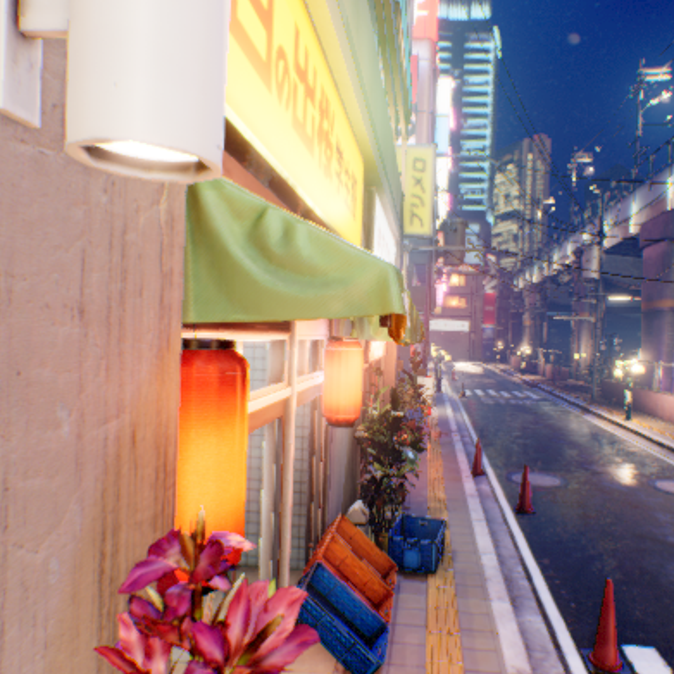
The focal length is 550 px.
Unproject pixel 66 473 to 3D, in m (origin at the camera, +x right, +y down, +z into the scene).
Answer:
(-0.65, 0.33, 1.40)

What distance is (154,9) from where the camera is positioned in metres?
1.01

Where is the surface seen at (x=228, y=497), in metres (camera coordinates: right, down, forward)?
(-0.41, 0.63, 2.18)

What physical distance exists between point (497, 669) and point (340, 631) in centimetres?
149

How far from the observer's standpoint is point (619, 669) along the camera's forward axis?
5035mm

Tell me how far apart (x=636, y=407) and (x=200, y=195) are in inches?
996

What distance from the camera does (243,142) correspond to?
2.97 meters

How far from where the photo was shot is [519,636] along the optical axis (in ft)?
17.4

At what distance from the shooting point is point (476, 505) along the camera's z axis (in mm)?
9476

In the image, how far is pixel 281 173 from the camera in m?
3.61

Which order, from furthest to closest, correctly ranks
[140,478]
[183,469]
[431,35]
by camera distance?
[431,35] → [183,469] → [140,478]

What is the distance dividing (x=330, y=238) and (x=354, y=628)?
445 cm

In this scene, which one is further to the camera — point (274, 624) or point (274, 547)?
point (274, 547)

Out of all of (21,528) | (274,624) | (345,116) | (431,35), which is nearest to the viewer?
(274,624)

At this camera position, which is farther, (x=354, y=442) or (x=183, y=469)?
(x=354, y=442)

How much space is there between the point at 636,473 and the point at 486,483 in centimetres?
428

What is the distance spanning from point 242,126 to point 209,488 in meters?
1.80

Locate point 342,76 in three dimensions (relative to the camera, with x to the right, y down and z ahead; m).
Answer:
(0.07, -2.47, 5.30)

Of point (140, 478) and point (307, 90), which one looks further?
point (307, 90)

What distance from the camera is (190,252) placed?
2.10 metres

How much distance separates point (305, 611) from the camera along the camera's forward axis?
15.3 feet

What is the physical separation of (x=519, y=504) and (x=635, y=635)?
417 centimetres

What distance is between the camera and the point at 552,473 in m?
12.8
